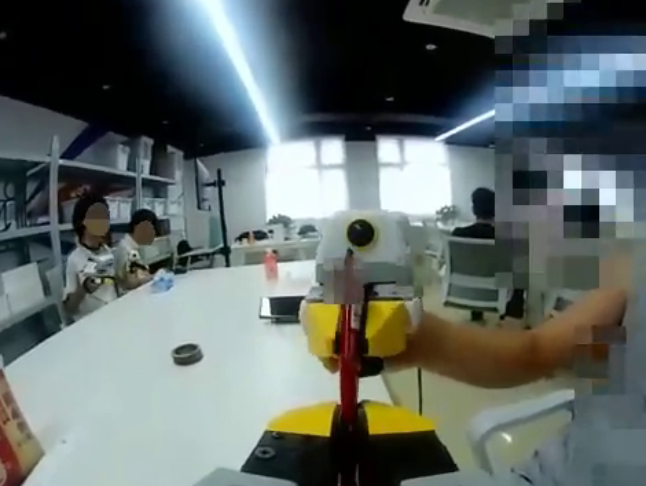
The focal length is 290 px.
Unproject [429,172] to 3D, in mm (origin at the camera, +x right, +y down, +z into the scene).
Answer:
(1830, -1261, 4762)

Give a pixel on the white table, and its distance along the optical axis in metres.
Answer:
(135, 405), 0.412 metres

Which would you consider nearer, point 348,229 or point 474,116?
point 348,229

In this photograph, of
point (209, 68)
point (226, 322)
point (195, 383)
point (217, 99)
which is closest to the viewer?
point (195, 383)

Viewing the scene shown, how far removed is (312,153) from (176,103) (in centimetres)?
249.1

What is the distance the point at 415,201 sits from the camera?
15.708 feet

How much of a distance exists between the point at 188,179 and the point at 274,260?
4.027 m

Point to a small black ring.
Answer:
(187, 353)

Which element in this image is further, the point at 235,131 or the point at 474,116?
the point at 235,131

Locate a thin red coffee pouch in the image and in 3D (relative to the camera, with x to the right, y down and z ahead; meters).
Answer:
(348, 388), at (0.009, 0.057, 0.104)

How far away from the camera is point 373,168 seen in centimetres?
482.0

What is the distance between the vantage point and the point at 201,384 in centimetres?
50.5

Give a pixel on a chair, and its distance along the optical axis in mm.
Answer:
[477,277], 1729 mm

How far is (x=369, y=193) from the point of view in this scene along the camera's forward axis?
15.850 feet

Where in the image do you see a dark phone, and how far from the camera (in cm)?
(283, 306), 86.4 cm

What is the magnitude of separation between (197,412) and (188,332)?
0.416m

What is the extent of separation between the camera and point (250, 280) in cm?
144.6

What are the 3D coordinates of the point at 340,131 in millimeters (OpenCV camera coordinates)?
(258, -1944, 4814)

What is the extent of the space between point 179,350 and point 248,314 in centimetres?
33.3

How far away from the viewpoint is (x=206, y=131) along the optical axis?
4.191 meters

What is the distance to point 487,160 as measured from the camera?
4.677 meters

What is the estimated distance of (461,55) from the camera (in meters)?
2.231
